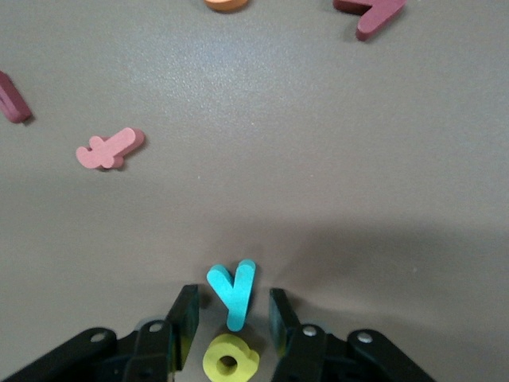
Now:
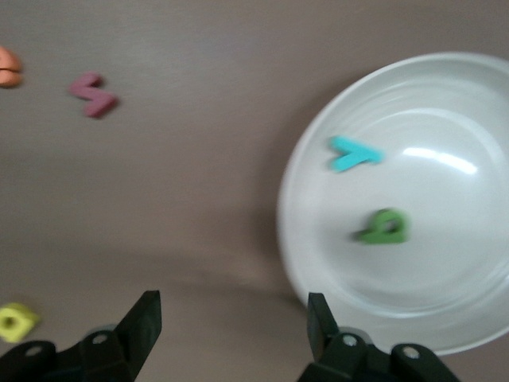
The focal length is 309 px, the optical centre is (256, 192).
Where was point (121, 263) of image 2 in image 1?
[397, 271]
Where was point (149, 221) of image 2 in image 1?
[449, 202]
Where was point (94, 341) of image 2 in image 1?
on the gripper
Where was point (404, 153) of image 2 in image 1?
out of view
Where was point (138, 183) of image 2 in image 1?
[432, 140]
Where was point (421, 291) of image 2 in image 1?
out of view
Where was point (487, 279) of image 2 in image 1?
out of view
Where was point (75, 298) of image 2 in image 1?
hidden
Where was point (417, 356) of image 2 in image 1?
on the gripper
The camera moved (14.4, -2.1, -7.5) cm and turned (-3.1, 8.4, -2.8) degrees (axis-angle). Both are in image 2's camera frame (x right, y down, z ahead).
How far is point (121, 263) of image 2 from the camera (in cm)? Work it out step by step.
Same point in image 1: (397, 271)
Lens distortion: small
Corrected for the turn = (397, 271) rotated by (3.1, -8.4, 2.8) degrees = (341, 255)
Parallax in x = 341 - 121 = 220 px
Pixels from centre = 341 - 256 = 85 px
Depth = (focal length * move right - pixels from centre * move ahead) / parallax = (309 * 14.4 - 85 * (-7.5)) / 220 = (4449.6 - (-637.5)) / 220 = 5087.1 / 220 = 23.1 cm
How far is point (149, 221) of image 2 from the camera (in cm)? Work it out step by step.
Same point in image 1: (449, 202)
Lens distortion: small
Corrected for the turn = (449, 202) rotated by (3.1, -8.4, 2.8) degrees = (391, 193)
Parallax in x = 391 - 149 = 242 px
Pixels from centre = 391 - 256 = 135 px
Depth = (focal length * move right - pixels from centre * move ahead) / parallax = (309 * 14.4 - 135 * (-7.5)) / 242 = (4449.6 - (-1012.5)) / 242 = 5462.1 / 242 = 22.6 cm
